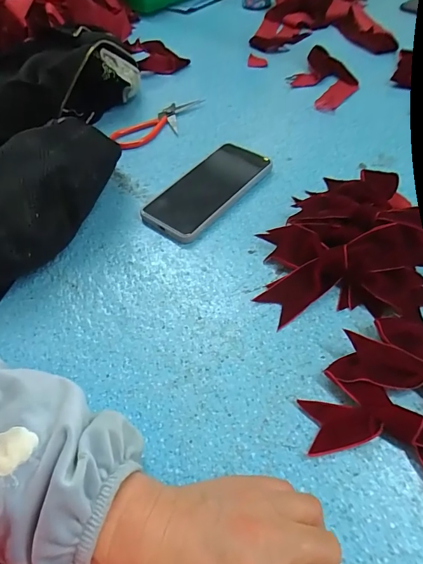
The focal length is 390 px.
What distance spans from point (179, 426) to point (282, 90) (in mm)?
522

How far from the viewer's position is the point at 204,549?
0.197 meters

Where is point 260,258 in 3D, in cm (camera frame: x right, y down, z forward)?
(5.1, -2.4, 40.0)

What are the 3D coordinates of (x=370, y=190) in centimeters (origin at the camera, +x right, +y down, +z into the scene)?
(16.7, -9.6, 40.9)

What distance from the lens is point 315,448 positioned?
0.281 metres

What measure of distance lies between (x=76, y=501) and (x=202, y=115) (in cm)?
52.2

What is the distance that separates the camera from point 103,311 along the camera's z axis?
373 millimetres

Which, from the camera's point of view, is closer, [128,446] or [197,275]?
[128,446]

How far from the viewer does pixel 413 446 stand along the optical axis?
0.275 meters

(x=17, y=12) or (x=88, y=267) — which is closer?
(x=88, y=267)

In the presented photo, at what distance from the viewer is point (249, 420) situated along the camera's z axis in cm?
30.0

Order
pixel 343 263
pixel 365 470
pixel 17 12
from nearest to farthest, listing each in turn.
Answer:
1. pixel 365 470
2. pixel 343 263
3. pixel 17 12

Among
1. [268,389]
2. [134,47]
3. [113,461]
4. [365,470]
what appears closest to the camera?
[113,461]

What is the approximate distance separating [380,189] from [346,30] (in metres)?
0.490

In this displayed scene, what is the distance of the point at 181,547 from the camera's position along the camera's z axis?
0.200m

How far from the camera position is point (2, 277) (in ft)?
1.220

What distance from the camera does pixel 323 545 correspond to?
20.4 centimetres

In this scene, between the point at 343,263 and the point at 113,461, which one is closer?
the point at 113,461

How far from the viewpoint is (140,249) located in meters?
0.419

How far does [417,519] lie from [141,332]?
24.7 centimetres

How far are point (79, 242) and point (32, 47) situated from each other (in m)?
0.335

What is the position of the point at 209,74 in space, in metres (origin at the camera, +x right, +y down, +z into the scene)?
(-0.003, -0.345, 0.647)

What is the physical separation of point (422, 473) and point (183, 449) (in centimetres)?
16.8
